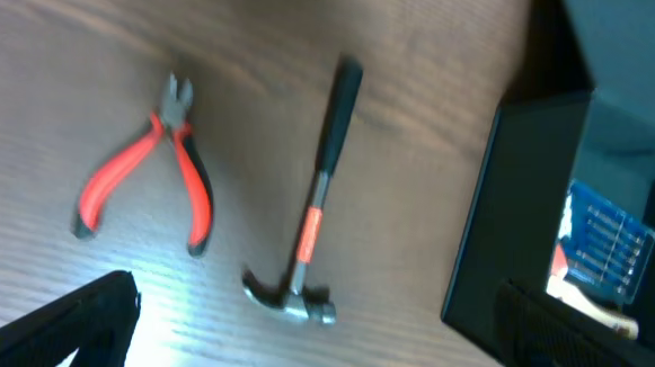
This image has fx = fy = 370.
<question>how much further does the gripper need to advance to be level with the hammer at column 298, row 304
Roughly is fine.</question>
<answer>11 cm.</answer>
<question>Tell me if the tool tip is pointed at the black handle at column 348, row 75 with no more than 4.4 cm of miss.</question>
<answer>Yes.</answer>
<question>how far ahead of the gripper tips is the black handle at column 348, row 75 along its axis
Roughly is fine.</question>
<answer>19 cm.</answer>
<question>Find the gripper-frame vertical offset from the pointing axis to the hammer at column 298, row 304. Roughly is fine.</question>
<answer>Down by 12 cm.</answer>
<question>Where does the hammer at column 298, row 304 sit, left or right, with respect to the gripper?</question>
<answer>Left.</answer>
